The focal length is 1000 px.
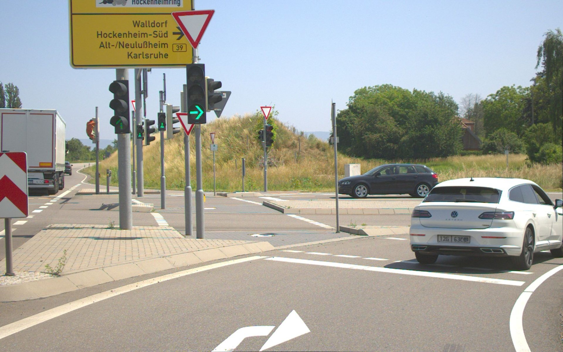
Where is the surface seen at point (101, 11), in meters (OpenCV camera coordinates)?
(-3.76, -3.39, 21.25)

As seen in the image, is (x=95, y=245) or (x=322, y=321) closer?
(x=322, y=321)

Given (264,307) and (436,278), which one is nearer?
(264,307)

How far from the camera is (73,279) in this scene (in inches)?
478

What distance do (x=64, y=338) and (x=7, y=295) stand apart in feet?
8.47

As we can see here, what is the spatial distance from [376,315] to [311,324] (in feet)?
3.39

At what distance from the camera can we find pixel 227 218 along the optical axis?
92.4 ft

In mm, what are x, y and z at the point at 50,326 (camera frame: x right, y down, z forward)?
(-2135, 1428, 9350)

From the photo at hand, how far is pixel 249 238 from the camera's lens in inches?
854

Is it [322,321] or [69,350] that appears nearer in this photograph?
[69,350]

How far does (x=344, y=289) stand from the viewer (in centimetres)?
1264

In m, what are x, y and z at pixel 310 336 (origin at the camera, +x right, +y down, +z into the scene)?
(0.28, 1.47, 9.08)

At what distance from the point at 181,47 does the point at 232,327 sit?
12.8m

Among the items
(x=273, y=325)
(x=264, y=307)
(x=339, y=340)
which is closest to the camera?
(x=339, y=340)

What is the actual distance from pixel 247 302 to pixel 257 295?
2.09 feet

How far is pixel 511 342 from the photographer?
8830mm

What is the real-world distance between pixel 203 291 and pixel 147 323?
2.59 m

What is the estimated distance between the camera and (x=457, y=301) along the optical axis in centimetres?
1171

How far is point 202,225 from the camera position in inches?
1004

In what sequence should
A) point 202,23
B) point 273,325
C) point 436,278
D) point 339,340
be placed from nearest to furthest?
1. point 339,340
2. point 273,325
3. point 436,278
4. point 202,23

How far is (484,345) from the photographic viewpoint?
8680mm

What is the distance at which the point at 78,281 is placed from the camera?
1218cm

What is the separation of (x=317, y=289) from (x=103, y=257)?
12.3 feet
